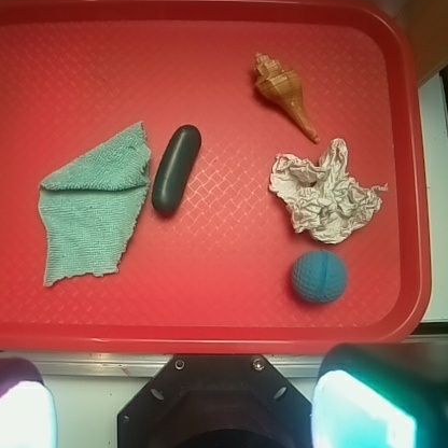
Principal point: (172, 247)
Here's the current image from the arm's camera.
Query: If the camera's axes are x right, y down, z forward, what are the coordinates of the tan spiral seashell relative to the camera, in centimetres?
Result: 8.3, -11.8, 26.2
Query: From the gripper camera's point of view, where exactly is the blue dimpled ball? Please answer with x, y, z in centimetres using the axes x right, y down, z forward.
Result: 10.2, 2.1, 24.3
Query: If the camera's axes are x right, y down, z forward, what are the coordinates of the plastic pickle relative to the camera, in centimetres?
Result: 0.3, -5.6, 25.6
